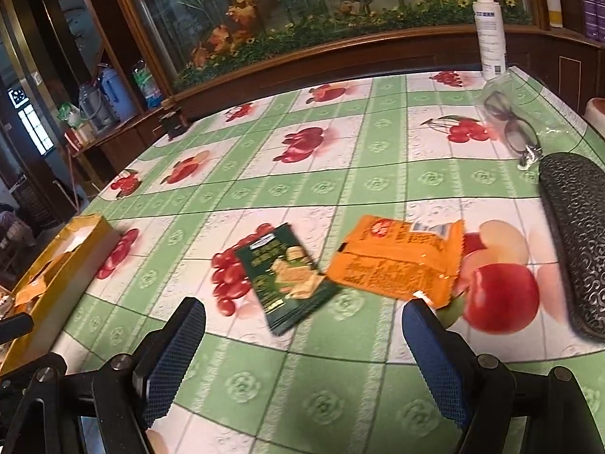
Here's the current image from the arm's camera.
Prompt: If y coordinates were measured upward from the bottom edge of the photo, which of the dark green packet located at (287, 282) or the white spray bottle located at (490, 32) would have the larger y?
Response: the white spray bottle

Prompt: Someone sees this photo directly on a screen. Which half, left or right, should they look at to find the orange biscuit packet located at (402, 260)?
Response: right

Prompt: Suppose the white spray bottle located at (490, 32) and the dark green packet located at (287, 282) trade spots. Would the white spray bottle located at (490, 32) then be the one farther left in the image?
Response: yes

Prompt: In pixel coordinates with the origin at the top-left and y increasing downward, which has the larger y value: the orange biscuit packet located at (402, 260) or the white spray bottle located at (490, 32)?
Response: the orange biscuit packet

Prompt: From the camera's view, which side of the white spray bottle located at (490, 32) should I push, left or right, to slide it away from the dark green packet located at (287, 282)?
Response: left

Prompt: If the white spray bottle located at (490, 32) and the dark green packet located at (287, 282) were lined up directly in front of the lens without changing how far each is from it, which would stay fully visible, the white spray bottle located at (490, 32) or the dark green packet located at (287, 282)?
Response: the dark green packet

